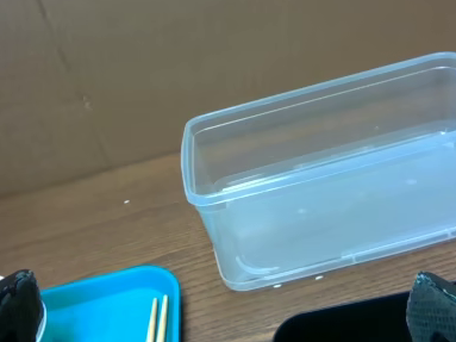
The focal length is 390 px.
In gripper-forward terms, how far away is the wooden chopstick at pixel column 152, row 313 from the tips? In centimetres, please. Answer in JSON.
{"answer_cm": 17.3}

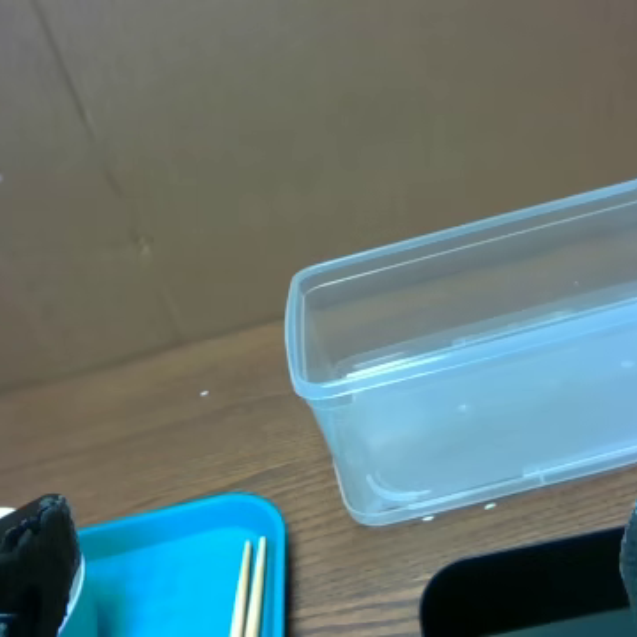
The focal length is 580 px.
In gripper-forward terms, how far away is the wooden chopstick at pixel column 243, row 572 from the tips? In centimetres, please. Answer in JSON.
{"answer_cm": 16.4}

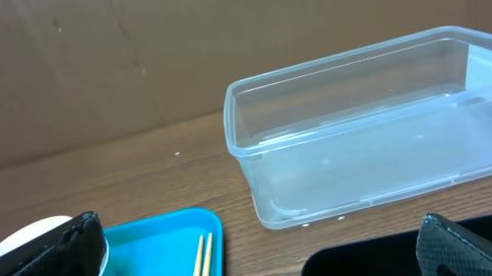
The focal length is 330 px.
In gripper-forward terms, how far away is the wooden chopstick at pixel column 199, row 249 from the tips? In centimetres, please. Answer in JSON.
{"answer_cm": 17.2}

